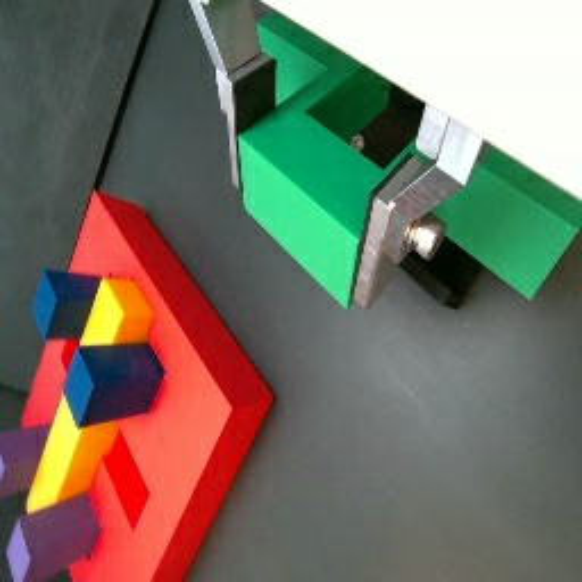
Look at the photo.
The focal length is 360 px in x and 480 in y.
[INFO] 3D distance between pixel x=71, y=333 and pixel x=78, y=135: 8.7 inches
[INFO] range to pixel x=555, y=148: 2.4 inches
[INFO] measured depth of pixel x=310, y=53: 7.3 inches
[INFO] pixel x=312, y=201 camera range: 5.3 inches
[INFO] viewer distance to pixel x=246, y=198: 6.6 inches
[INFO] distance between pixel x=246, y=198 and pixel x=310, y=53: 2.8 inches
